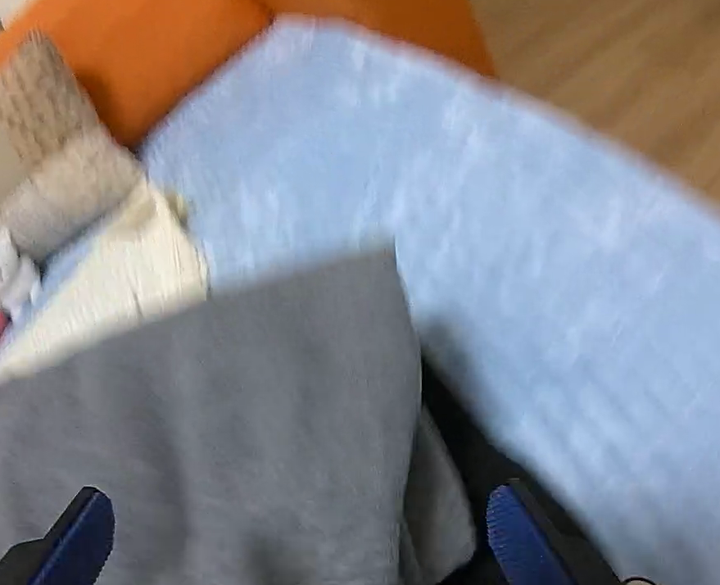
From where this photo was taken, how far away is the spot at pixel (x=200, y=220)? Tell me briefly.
Somewhere near 544 millimeters.
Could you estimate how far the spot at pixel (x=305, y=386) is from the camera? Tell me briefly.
That's 197 millimeters.
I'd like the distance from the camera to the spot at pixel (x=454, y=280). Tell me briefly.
318 millimeters, roughly.
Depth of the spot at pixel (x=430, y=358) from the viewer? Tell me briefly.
The depth is 294 millimeters.
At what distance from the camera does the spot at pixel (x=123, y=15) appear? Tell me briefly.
The depth is 772 millimeters.
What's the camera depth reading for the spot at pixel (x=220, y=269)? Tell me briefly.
457 millimeters or so.
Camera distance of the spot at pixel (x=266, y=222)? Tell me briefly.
Maybe 459 millimeters.
